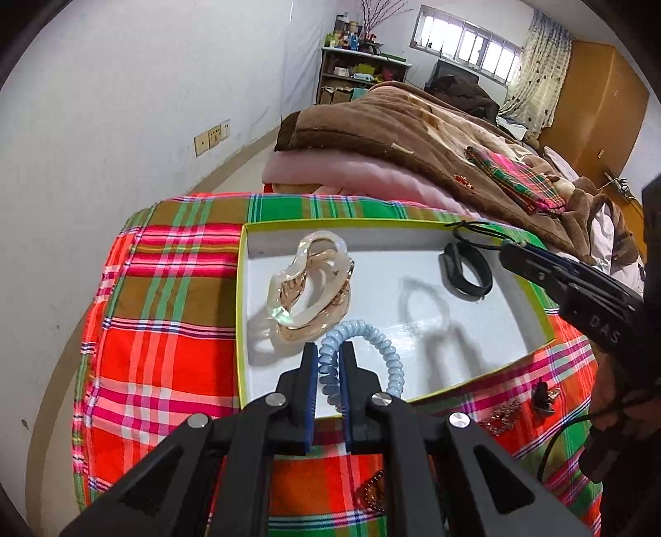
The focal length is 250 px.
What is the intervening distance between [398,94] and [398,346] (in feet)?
3.41

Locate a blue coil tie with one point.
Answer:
[358, 331]

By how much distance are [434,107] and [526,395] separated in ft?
3.76

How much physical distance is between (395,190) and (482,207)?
187 millimetres

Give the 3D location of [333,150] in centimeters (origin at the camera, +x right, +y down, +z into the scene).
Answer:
(1.2, -22.5, 38.5)

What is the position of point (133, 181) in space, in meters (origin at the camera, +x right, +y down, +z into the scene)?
(-0.639, -0.340, 0.607)

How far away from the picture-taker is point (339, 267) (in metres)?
0.18

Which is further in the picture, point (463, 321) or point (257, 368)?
point (463, 321)

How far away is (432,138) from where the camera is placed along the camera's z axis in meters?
0.52

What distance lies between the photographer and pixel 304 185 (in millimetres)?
434

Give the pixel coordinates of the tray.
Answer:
(244,314)

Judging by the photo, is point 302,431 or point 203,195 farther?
point 203,195

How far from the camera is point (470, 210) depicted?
0.41 metres

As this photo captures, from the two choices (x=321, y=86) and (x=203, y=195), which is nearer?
(x=203, y=195)

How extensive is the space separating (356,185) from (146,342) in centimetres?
37.3

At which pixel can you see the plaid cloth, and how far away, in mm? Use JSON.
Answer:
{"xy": [165, 331], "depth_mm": 160}

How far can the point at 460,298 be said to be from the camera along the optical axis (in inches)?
8.69

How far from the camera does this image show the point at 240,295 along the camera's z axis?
0.16m

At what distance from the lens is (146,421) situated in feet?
0.39

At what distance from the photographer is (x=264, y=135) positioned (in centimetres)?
131.9

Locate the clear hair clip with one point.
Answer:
[312,285]
